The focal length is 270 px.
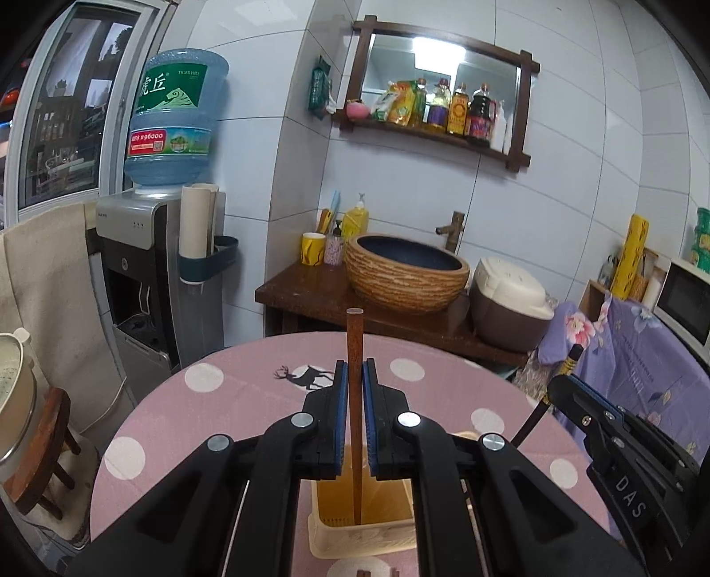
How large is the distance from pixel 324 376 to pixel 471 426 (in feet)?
0.903

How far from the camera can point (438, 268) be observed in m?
0.885

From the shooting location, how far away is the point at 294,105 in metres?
0.608

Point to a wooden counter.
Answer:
[311, 293]

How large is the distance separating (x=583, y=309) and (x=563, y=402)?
50.04 inches

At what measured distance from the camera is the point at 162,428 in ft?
0.912

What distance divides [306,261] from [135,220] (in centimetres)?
61.2

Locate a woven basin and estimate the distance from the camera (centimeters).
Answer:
(406, 273), 65.6 centimeters

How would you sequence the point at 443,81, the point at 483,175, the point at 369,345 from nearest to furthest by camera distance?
the point at 369,345, the point at 443,81, the point at 483,175

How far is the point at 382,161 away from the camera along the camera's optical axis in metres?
0.950

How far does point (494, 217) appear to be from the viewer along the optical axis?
0.940m

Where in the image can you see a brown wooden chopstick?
(354, 337)

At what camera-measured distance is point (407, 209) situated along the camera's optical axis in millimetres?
1003

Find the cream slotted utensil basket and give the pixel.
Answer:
(364, 539)

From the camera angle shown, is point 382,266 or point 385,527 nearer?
point 385,527

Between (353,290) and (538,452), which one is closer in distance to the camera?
(538,452)

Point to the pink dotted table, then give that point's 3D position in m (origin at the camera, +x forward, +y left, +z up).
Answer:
[222,400], at (0.364, 0.205, -0.157)

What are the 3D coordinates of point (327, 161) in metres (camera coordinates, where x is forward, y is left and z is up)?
(0.988, 0.110, 0.544)

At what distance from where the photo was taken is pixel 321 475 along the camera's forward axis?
0.204 ft

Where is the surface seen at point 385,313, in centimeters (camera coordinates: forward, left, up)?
(72.4, -8.0, -4.1)

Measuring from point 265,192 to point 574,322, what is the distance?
0.970 m

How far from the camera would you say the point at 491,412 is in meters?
0.433

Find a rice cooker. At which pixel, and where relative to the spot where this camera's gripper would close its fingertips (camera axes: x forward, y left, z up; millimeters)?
(510, 306), offset (444, -372, 14)
